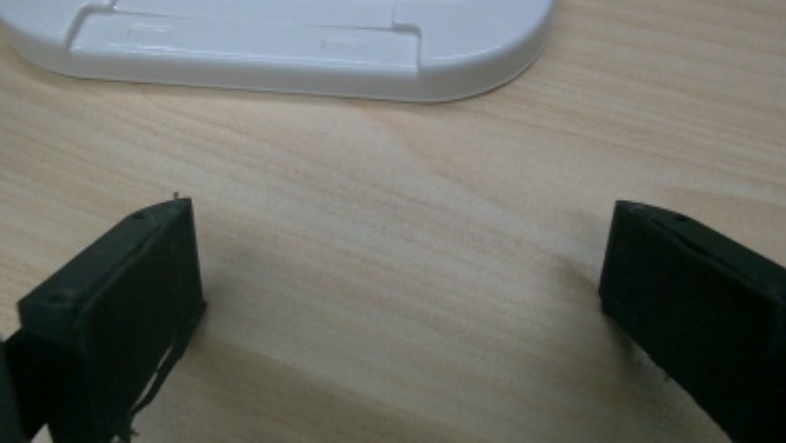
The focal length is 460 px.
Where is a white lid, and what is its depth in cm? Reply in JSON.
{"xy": [397, 17], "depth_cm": 12.2}
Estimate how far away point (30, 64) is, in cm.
13.2
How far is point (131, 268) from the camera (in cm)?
6.4
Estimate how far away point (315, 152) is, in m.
0.117
